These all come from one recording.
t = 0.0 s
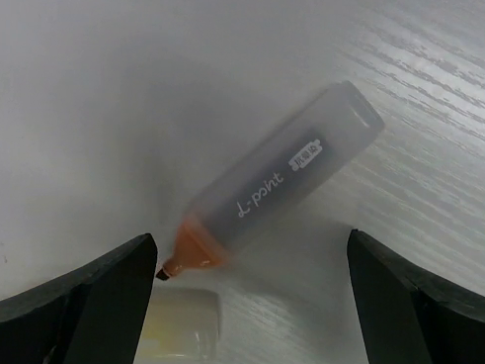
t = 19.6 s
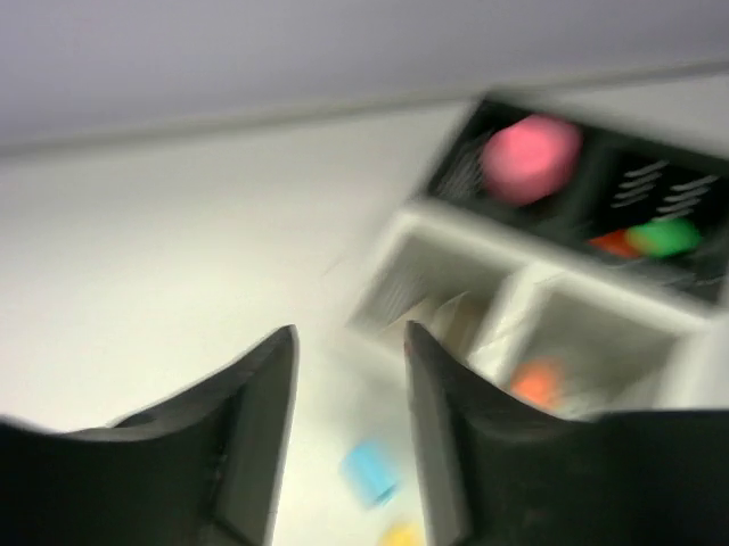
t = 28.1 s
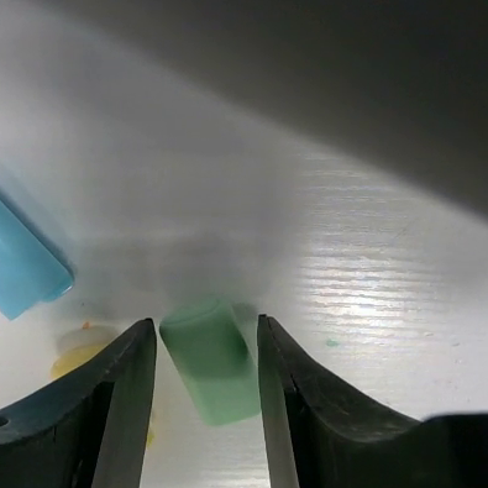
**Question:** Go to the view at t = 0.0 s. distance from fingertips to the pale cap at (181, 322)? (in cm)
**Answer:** 4.6 cm in a straight line.

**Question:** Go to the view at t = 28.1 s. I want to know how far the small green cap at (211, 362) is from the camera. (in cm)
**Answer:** I'd estimate 14.7 cm.

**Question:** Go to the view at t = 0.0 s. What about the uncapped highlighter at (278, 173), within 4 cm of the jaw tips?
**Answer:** Yep

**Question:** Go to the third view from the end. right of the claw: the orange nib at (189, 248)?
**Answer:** Nope

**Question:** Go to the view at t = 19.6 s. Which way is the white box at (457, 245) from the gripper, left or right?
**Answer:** Right, that's it.

